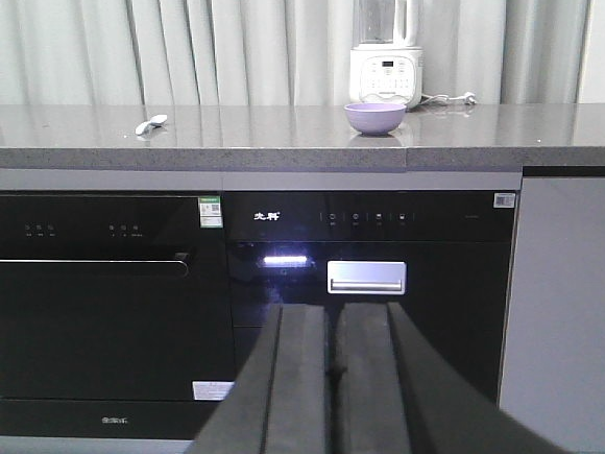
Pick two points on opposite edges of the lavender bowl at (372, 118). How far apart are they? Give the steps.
True span ≈ 11.4 cm
Edge pixels: (347, 118), (402, 118)
Span in pixels = 402 - 347 = 55 px
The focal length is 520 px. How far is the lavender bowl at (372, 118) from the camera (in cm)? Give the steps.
Distance from the camera = focal length * true span / span in pixels = 520 * 11.4 / 55 = 107.8 cm
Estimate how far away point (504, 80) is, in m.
1.584
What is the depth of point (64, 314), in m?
1.132
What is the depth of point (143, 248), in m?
1.083
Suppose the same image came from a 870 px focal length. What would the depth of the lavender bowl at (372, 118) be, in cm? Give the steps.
Distance from the camera = focal length * true span / span in pixels = 870 * 11.4 / 55 = 180.3 cm
